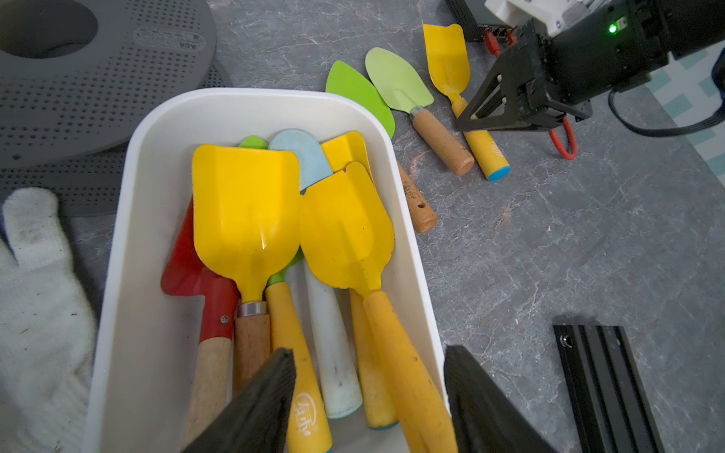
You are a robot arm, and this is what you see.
From the camera's view, a person staring at the grey perforated disc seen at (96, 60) hears 'look at the wooden handle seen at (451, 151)'. Which way do they turn, left or right?
=> right
Lowering the maximum range of a depth filter until one of the wooden handle or the grey perforated disc is dropped, which goes first?
=> the wooden handle
Suppose scene points in front of the lens get negative z values. Which object's z is the minimum of the two, the wooden handle or the grey perforated disc?
=> the wooden handle
Seen from the camera, does reaching the wooden handle from its right put the hand between the grey perforated disc and the wooden handle?
=> no
